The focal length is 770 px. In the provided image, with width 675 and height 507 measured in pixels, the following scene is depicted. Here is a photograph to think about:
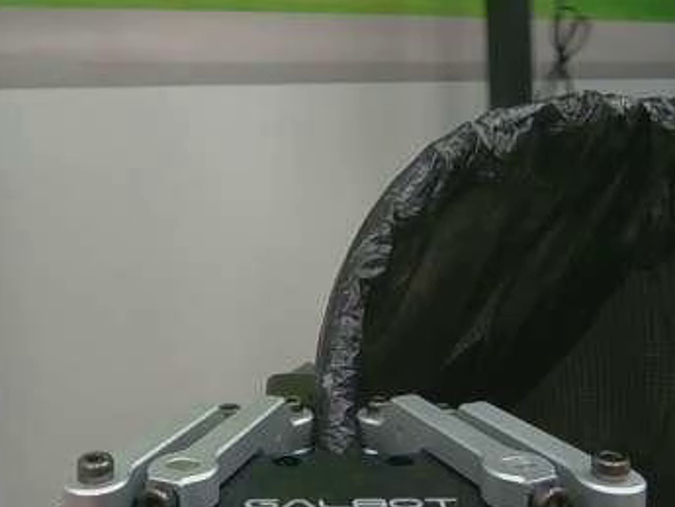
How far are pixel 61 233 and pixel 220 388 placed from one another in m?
0.263

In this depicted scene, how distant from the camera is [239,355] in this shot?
93.4cm

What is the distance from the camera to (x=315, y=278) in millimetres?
969

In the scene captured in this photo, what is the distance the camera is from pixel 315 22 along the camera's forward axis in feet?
3.074

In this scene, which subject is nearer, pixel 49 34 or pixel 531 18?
pixel 49 34

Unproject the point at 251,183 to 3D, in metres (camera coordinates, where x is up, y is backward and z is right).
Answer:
(0.085, -0.918, -0.104)

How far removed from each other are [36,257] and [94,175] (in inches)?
4.31

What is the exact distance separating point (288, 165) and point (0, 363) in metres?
0.398

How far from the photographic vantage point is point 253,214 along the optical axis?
0.924 m

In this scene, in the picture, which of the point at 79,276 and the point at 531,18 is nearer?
the point at 79,276

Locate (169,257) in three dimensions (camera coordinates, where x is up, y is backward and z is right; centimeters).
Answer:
(-0.4, -88.2, -19.5)

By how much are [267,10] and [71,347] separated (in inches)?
17.83

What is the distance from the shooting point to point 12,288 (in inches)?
31.78

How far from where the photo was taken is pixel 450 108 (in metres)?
1.038

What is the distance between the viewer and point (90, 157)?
831 mm

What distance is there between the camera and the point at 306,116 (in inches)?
37.14
